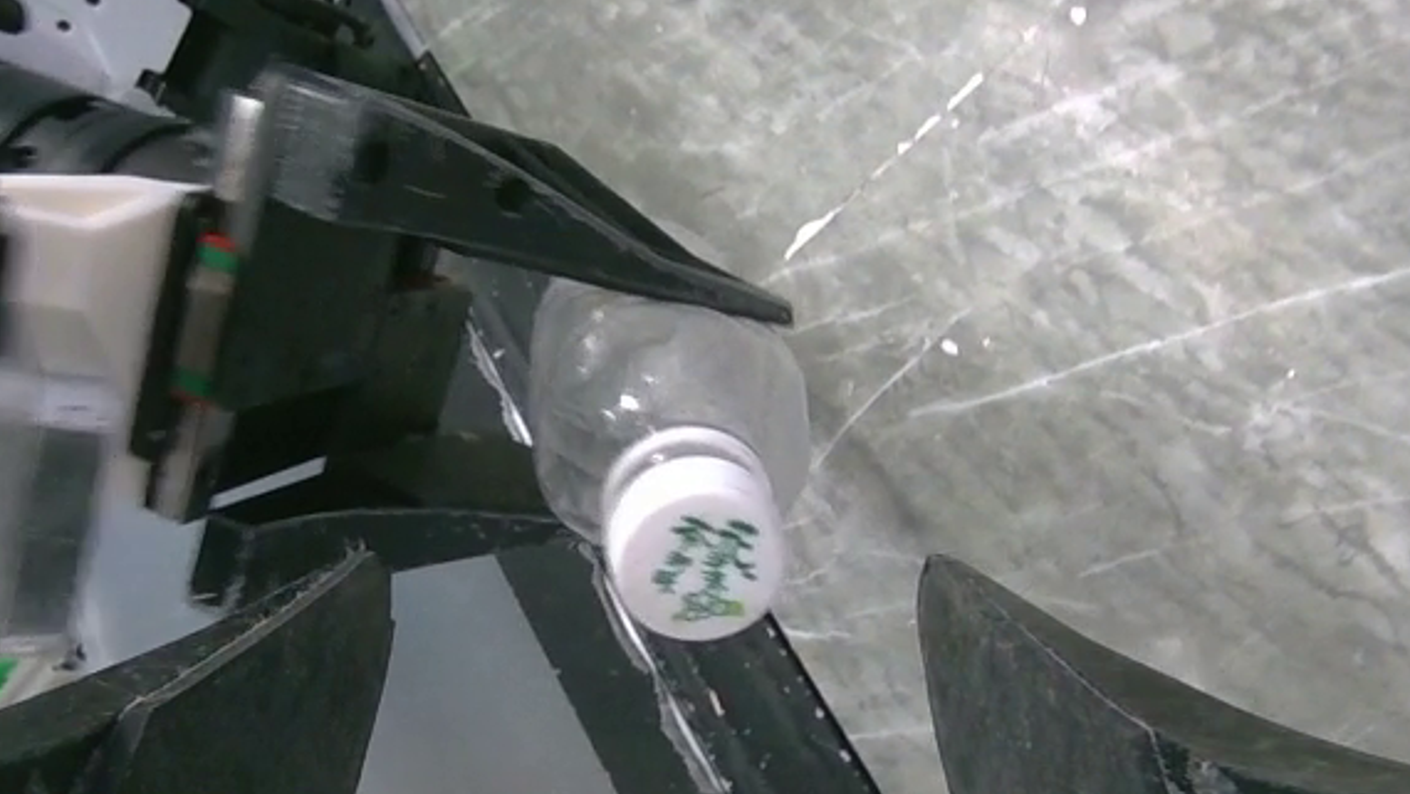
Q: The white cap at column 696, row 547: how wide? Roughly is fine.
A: 3 cm
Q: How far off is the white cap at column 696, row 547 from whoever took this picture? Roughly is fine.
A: 16 cm
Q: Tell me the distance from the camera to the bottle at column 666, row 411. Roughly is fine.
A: 18 cm
